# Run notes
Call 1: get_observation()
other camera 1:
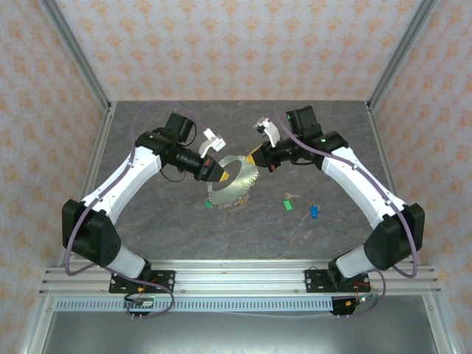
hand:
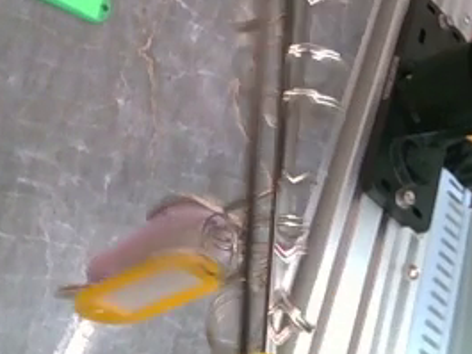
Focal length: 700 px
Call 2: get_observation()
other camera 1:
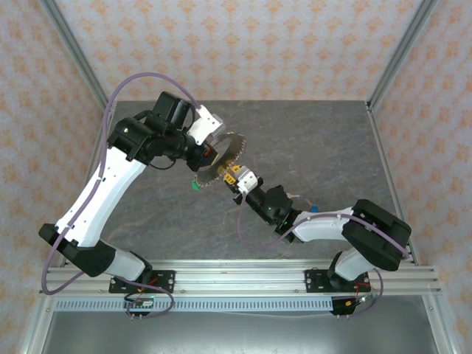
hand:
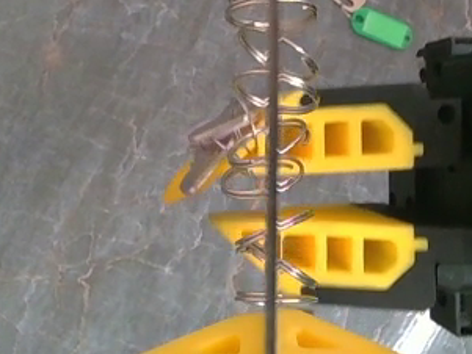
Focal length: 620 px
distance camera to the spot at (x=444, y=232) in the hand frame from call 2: 18.4 cm.
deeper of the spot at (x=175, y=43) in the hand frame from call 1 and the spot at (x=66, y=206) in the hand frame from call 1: The spot at (x=175, y=43) in the hand frame from call 1.
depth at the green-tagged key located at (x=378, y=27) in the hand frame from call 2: 44.7 cm.
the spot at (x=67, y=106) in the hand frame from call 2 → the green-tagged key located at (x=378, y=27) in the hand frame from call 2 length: 23.0 cm.
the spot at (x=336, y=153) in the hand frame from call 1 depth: 47.1 cm.
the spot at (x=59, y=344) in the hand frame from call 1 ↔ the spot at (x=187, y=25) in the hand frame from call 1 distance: 19.4 cm.
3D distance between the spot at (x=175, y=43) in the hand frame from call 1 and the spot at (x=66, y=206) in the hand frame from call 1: 12.1 cm.
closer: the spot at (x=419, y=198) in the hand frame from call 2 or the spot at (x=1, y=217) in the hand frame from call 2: The spot at (x=419, y=198) in the hand frame from call 2.
